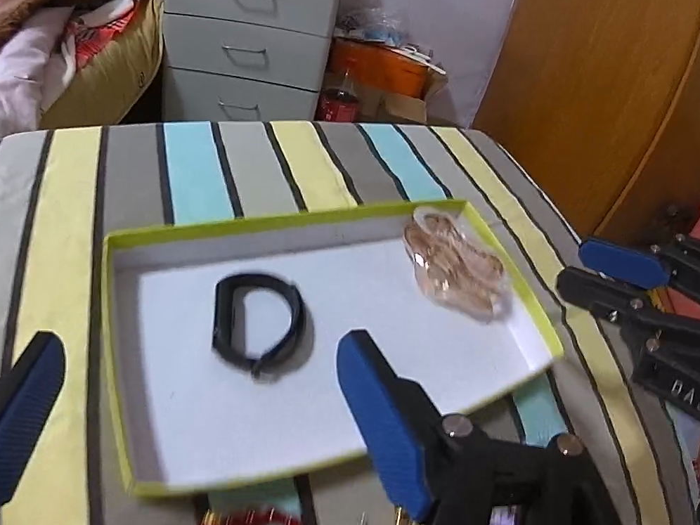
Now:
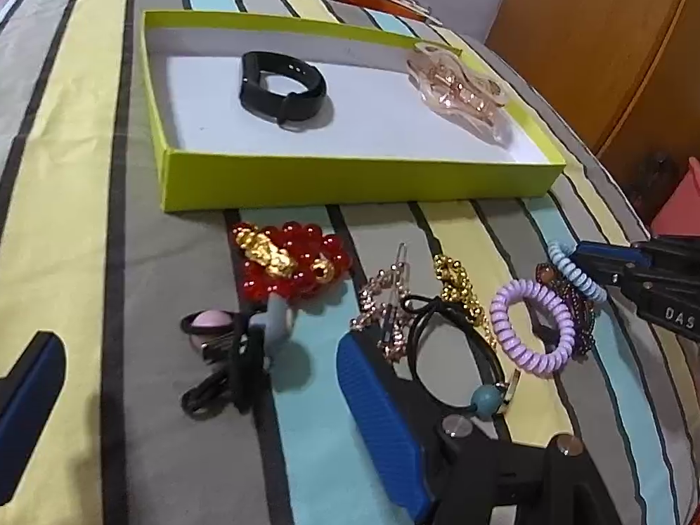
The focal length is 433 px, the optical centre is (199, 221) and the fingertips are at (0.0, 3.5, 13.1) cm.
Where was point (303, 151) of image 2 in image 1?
[276, 411]
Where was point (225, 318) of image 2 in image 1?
out of view
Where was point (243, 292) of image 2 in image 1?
out of view
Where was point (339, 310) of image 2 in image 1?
out of view
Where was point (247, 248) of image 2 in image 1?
out of view
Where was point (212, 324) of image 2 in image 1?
out of view
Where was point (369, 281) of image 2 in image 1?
out of view
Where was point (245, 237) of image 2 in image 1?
out of view
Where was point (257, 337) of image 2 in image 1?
out of view
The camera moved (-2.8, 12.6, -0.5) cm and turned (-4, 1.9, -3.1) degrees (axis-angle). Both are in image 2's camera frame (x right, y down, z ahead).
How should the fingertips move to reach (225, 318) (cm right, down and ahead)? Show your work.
In image 1: out of view, so can't triangulate
Depth ≈ 14.4 cm
Right of the camera = (x − centre x) × depth ÷ focal length = (225 − 199) × 14.4 ÷ 433 = 0.9 cm
Down from the camera = (y − centre y) × depth ÷ focal length = (318 − 221) × 14.4 ÷ 433 = 3.2 cm
From the fingertips = (right, down, depth) − fingertips = (0.9, 3.2, 14.4) − (0.0, 3.5, 13.1) = (0.9, -0.3, 1.3) cm
Between the fingers? maybe
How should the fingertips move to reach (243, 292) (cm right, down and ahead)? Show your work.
In image 1: out of view, so can't triangulate
Depth ≈ 16.9 cm
Right of the camera = (x − centre x) × depth ÷ focal length = (243 − 199) × 16.9 ÷ 433 = 1.7 cm
Down from the camera = (y − centre y) × depth ÷ focal length = (292 − 221) × 16.9 ÷ 433 = 2.8 cm
From the fingertips = (right, down, depth) − fingertips = (1.7, 2.8, 16.9) − (0.0, 3.5, 13.1) = (1.7, -0.7, 3.8) cm
Between the fingers? no
